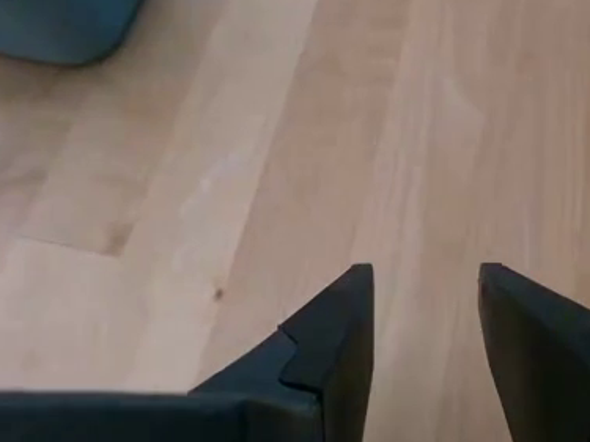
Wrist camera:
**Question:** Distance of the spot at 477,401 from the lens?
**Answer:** 184 millimetres

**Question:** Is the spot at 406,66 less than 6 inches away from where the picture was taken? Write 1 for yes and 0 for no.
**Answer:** 0

